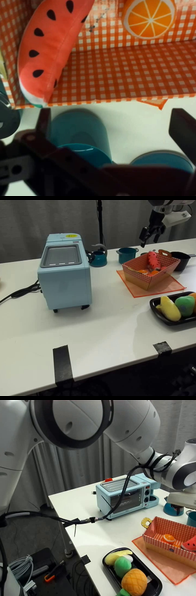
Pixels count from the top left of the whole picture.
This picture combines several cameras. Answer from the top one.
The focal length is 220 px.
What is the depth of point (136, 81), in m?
0.248
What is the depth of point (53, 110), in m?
0.375
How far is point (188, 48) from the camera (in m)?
0.275
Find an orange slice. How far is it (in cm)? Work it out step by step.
Pixel: (149, 14)
Edges: (124, 13), (175, 13)
Apparent span = 175 - 124 = 51 px
Physical span ≈ 5.2 cm
Depth = focal length * physical span / apparent span = 220 * 5.2 / 51 = 22.4 cm
